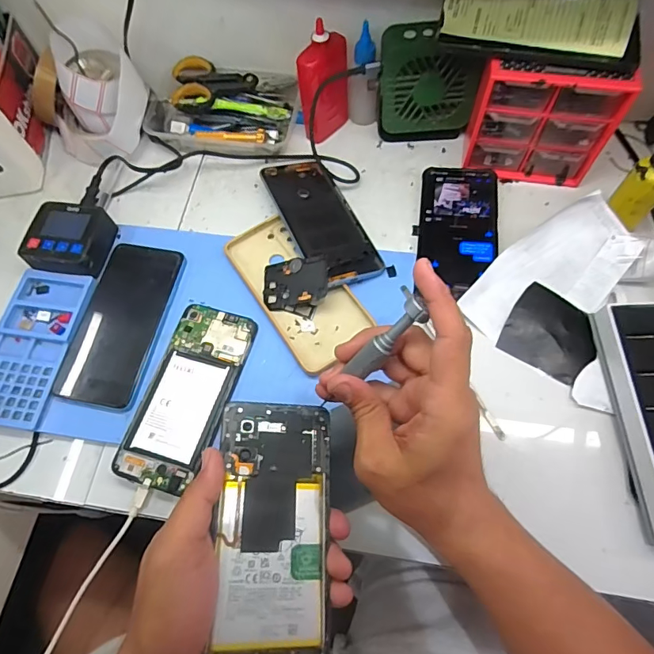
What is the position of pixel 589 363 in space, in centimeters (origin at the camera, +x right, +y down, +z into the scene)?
(23.3, 3.2, 40.4)

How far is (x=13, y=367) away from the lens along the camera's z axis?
0.414 meters

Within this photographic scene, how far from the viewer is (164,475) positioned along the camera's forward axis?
0.370 meters

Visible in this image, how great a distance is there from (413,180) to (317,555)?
390 millimetres

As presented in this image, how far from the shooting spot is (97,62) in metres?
0.516

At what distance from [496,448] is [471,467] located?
135 mm

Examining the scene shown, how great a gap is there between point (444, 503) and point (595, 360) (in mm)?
234

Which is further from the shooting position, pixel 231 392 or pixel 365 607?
pixel 365 607

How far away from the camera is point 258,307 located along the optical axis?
432mm

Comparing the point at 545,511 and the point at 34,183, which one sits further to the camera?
the point at 34,183

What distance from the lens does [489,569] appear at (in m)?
0.269

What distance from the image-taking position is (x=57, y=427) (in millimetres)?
394

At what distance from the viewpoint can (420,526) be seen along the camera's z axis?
0.273 metres

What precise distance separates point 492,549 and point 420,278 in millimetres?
166

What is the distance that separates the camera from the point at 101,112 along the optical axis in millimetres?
508

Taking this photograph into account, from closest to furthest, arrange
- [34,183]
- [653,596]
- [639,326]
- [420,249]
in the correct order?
1. [653,596]
2. [639,326]
3. [420,249]
4. [34,183]

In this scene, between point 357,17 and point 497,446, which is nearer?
point 497,446

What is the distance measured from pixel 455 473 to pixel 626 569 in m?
0.208

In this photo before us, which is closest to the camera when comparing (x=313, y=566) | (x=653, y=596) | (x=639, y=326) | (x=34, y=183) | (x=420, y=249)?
(x=313, y=566)

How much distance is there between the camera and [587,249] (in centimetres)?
42.1

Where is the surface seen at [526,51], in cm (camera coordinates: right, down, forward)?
(17.3, -24.0, 39.5)

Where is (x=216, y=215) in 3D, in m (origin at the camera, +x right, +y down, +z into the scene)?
(-0.121, -0.122, 0.497)

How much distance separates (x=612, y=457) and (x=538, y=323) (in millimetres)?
125
